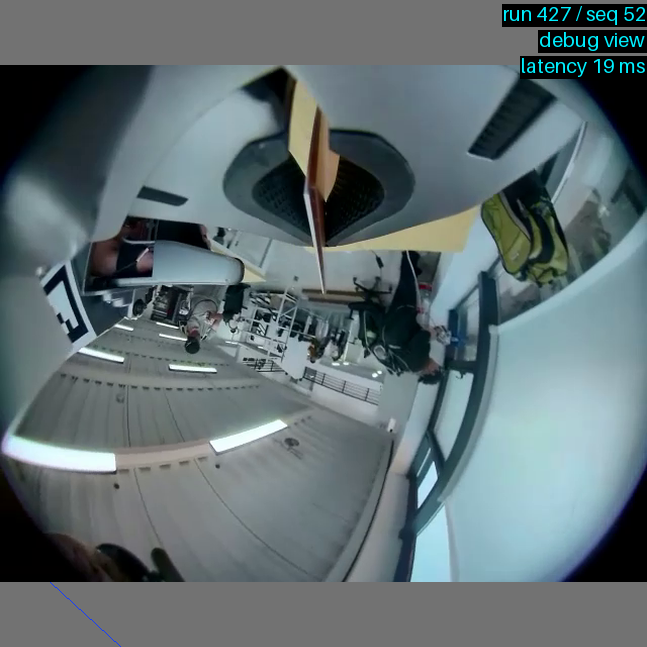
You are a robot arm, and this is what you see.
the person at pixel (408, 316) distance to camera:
1.3 metres
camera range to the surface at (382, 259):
1.7 metres
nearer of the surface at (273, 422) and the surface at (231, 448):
The surface at (231, 448)
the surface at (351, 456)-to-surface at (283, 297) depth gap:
1.9 metres
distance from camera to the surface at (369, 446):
2.4 metres
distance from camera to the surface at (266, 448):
1.8 metres
